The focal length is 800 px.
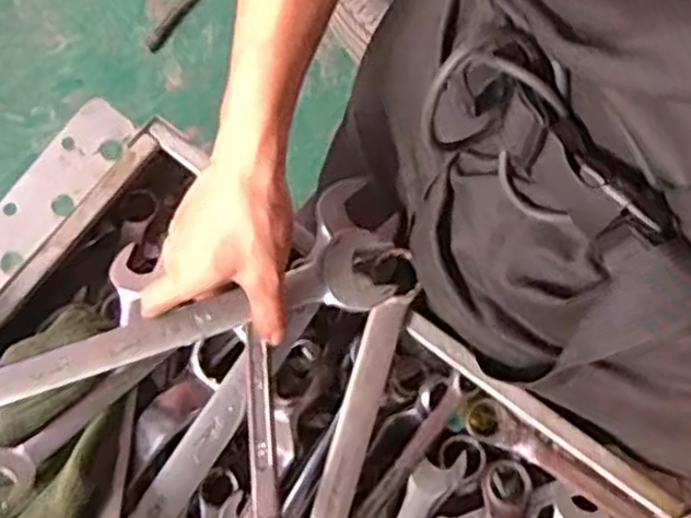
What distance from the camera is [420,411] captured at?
520mm

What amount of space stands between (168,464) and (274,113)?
0.228m

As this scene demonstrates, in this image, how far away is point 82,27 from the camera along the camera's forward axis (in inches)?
56.77

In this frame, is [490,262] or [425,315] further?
[425,315]

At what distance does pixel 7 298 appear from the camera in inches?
19.99

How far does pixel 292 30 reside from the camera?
0.384 metres

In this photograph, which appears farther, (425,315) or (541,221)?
(425,315)

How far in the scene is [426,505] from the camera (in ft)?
1.682

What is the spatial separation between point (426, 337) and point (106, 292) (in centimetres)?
22.4

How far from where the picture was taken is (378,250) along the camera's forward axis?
0.507m

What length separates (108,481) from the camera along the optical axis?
0.470m

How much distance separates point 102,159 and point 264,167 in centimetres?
22.2

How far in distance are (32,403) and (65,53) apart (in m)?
1.100

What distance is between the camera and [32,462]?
0.458 meters

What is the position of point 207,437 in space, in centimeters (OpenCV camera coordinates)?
(-8.5, 11.0, 48.9)

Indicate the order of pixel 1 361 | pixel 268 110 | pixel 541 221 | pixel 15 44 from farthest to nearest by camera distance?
pixel 15 44, pixel 1 361, pixel 268 110, pixel 541 221

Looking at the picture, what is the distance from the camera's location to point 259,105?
402 mm

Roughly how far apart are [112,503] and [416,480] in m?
0.188

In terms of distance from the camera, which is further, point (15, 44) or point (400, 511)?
point (15, 44)

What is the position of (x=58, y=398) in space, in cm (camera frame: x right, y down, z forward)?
(-17.1, 8.3, 47.0)

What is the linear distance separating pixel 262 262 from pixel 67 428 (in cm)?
16.0

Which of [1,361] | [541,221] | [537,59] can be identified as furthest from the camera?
[1,361]

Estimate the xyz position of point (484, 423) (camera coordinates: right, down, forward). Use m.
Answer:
(0.090, 0.107, 0.527)
